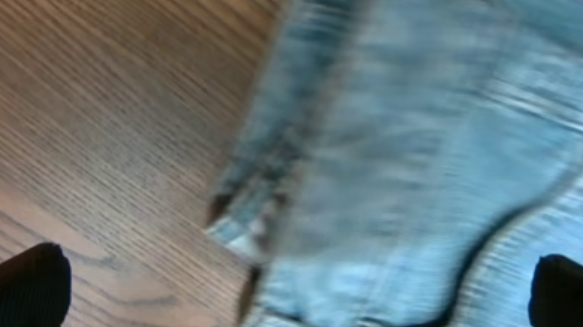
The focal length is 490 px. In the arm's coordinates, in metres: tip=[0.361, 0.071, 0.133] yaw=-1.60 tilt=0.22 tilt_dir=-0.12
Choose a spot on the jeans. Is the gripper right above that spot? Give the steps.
Jeans: at (467, 175)
Where the gripper would land: (295, 103)
Offset right in the picture ≈ 0.084 m
Offset up in the picture ≈ -0.035 m
Picture right, in the arm's axes = (cos(yaw), sin(yaw)) = (cos(-1.60), sin(-1.60)) = (-0.029, -1.000)
Picture up, in the arm's axes = (-sin(yaw), cos(yaw)) = (1.000, -0.029)
Move = offset right * picture right + offset up * picture up = 0.084 * (-0.029, -1.000) + (-0.035) * (1.000, -0.029) = (-0.037, -0.083) m
New position = tip + move = (0.361, 0.071) + (-0.037, -0.083) = (0.324, -0.012) m
Length of the move = sqrt((-0.037)^2 + (-0.083)^2) = 0.091 m
Lined up (within 0.02 m)? 0.091 >= 0.02, so no
